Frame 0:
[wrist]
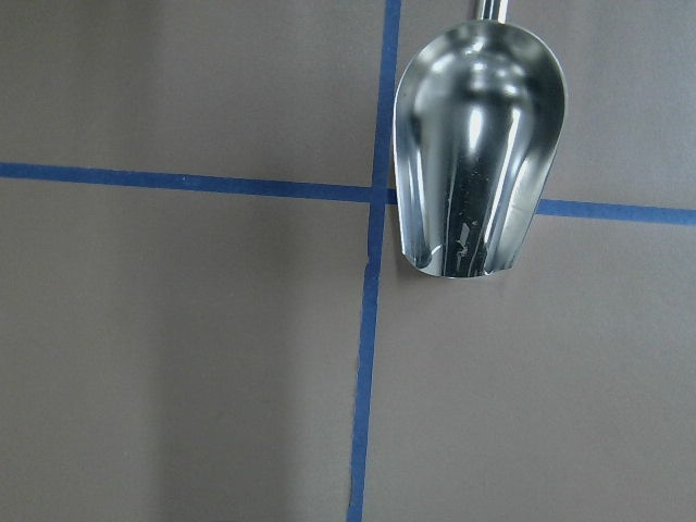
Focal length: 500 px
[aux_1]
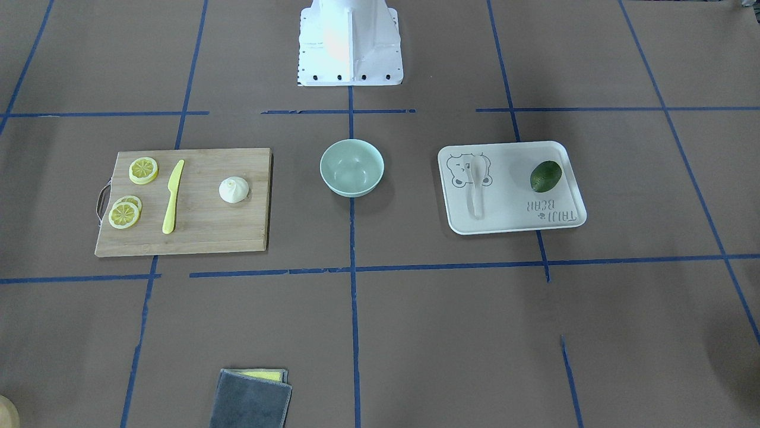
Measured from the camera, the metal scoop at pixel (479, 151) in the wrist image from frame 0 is 294 millimeters away.
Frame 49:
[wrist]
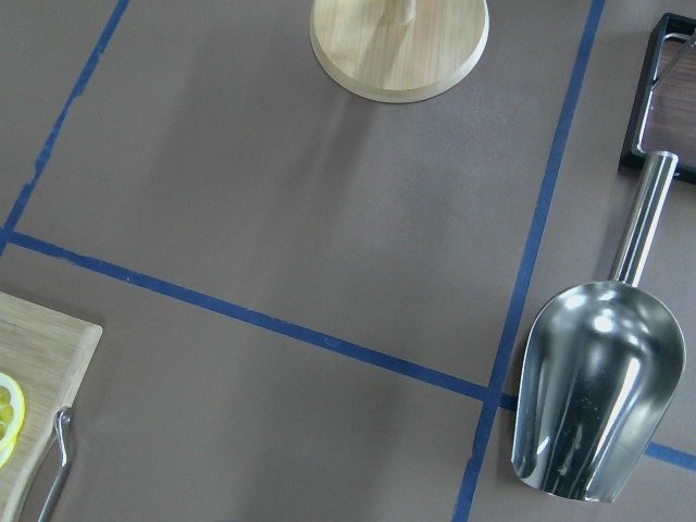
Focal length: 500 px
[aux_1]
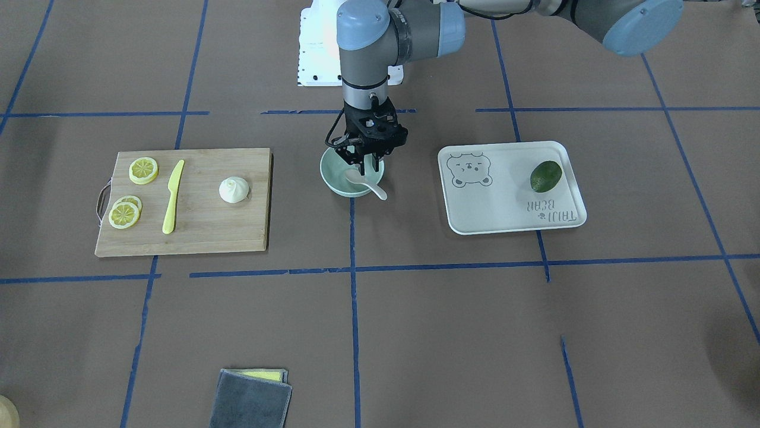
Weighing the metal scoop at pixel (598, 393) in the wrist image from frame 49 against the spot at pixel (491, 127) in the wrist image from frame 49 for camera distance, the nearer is the metal scoop at pixel (598, 393) in the wrist image from frame 49.
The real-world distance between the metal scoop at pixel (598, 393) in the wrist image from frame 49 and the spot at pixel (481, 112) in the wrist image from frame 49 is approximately 229 millimeters.
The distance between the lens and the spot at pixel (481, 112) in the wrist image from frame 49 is 409 millimeters.
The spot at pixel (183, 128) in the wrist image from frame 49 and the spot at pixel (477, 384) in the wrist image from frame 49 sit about 309 millimeters from each other.
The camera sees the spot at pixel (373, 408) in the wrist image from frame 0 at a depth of 326 millimeters.
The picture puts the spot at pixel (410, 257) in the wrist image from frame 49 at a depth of 384 millimeters.
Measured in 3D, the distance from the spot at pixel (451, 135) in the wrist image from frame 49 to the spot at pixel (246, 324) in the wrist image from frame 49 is 220 millimeters.
